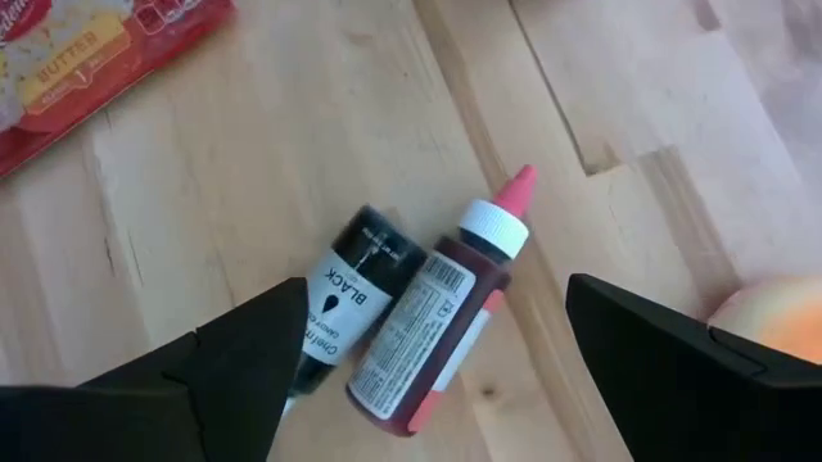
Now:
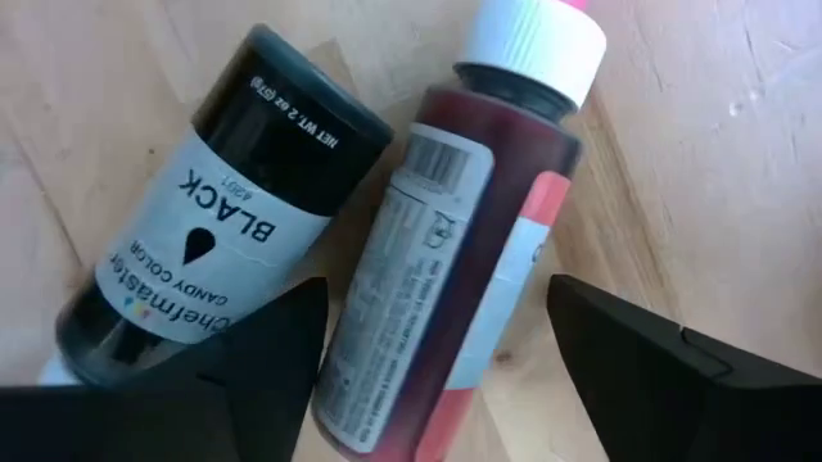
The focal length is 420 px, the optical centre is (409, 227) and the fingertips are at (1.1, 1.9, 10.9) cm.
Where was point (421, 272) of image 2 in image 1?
[433, 327]
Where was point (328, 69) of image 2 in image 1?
[390, 221]
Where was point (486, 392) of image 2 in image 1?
[476, 411]
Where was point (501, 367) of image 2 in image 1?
[486, 398]
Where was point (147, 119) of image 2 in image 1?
[288, 241]
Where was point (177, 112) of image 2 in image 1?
[304, 236]
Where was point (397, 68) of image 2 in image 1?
[425, 223]
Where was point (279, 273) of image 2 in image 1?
[366, 323]
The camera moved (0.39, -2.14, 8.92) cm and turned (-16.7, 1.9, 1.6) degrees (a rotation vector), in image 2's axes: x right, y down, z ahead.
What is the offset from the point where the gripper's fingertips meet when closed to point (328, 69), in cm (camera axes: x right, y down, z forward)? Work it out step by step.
Match in image 1: (390, 221)
Lens distortion: small
Corrected for the turn = (390, 221) rotated by (16.7, -1.9, -1.6) degrees = (373, 95)
Shift in x = 373 - 328 = 45 px
Pixels from centre = 373 - 409 = -36 px
Depth = (focal length * move right - pixels from centre * move ahead) / shift = (420 * 0.39 - (-36) * 8.92) / 45 = (163.8 - (-321.12)) / 45 = 484.92 / 45 = 10.8 cm
Right of the camera = (x - centre x) * depth / focal length = (328 - 409) * 10.8 / 420 = -2.1 cm
Down from the camera = (y - centre y) * depth / focal length = (69 - 227) * 10.8 / 420 = -4.1 cm
From the fingertips = (right, down, depth) - fingertips = (-2.1, -4.1, 10.8) - (1.1, 1.9, 10.9) = (-3.2, -6.0, -0.1) cm
If I closed now, would that point be between the fingertips? no
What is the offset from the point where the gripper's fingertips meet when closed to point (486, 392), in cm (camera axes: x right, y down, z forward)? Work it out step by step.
Match in image 1: (476, 411)
Lens distortion: small
Corrected for the turn = (476, 411) rotated by (16.7, -1.9, -1.6) degrees = (460, 276)
Shift in y = 276 - 392 = -116 px
Pixels from centre = 276 - 227 = 49 px
Depth = (focal length * move down - pixels from centre * move ahead) / shift = (420 * (-2.14) - 49 * 8.92) / (-116) = (-898.8 - 437.08) / (-116) = -1335.88 / (-116) = 11.5 cm
Right of the camera = (x - centre x) * depth / focal length = (486 - 409) * 11.5 / 420 = 2.1 cm
Down from the camera = (y - centre y) * depth / focal length = (392 - 227) * 11.5 / 420 = 4.5 cm
From the fingertips = (right, down, depth) - fingertips = (2.1, 4.5, 11.5) - (1.1, 1.9, 10.9) = (1.0, 2.6, 0.6) cm
If I closed now, would that point be between the fingertips? no
